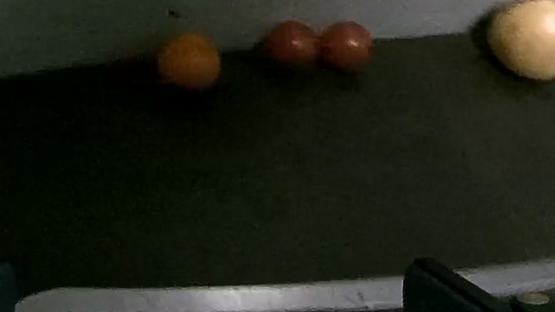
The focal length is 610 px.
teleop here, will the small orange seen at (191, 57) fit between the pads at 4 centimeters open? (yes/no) Yes
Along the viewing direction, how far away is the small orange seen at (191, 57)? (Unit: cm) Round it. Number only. 25
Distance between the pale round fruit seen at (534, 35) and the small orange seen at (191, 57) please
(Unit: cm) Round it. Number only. 15
